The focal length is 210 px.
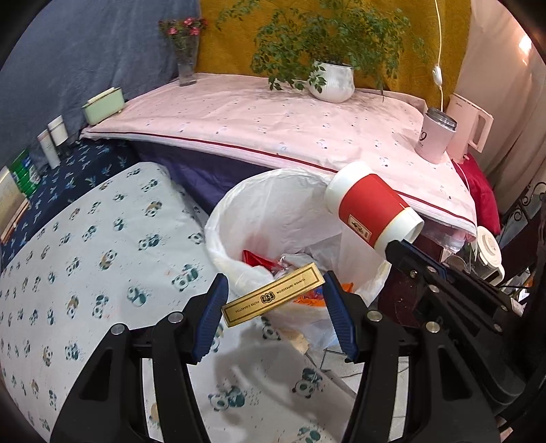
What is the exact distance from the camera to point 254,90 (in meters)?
0.660

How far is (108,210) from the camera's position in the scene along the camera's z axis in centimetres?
30.7

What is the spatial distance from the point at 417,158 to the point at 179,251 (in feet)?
1.704

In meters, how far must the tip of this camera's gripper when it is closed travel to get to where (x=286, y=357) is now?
0.112

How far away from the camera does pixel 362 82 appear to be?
0.702m

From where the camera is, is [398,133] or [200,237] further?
[398,133]

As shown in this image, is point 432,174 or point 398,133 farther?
point 398,133

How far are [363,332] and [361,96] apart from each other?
0.904 m

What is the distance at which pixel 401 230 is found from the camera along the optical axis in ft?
0.476

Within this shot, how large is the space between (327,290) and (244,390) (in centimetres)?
14.6

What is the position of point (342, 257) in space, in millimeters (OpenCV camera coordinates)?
(130, 68, 378)

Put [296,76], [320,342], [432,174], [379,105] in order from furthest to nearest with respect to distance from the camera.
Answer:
[379,105], [296,76], [432,174], [320,342]

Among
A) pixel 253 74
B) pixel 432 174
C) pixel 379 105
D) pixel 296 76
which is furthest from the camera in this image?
pixel 253 74

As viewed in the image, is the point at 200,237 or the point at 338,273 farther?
the point at 338,273

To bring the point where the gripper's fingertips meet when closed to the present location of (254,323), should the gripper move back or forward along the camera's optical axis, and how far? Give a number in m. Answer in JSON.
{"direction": "forward", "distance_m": 0.071}

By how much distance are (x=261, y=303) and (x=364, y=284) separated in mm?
170

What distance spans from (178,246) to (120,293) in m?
0.107

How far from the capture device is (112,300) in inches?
7.86

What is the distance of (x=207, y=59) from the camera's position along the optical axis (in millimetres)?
871

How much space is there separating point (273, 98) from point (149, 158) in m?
0.540

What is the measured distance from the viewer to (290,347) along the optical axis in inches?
7.50

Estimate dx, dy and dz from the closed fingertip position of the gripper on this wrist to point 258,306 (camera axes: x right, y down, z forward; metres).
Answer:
(-0.007, 0.008, -0.031)

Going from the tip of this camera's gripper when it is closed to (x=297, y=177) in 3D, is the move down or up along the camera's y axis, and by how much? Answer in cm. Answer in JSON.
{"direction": "up", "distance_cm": 11.1}

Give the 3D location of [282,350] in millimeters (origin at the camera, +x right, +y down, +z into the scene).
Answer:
(8, 130, 184)

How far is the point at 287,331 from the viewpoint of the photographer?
0.224 m

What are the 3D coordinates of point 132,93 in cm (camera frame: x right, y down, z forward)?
(-75.3, -68.0, 77.0)

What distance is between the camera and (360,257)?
32.7 cm
